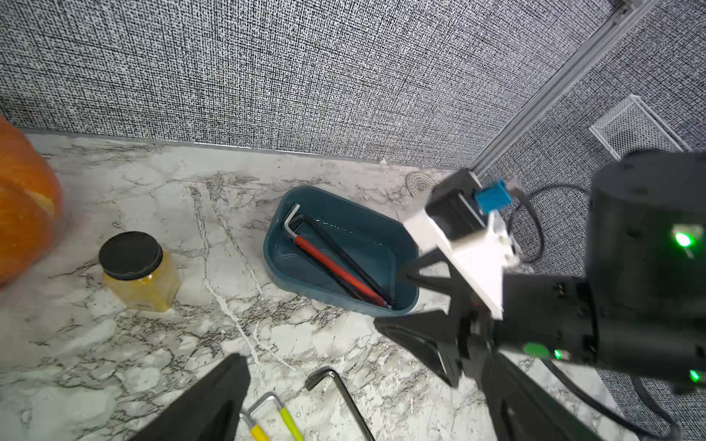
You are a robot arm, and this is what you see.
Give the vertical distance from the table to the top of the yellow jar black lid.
10.4 centimeters.

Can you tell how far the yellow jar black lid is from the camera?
22.5 centimeters.

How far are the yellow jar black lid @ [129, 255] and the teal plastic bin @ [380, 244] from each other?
35.7 centimeters.

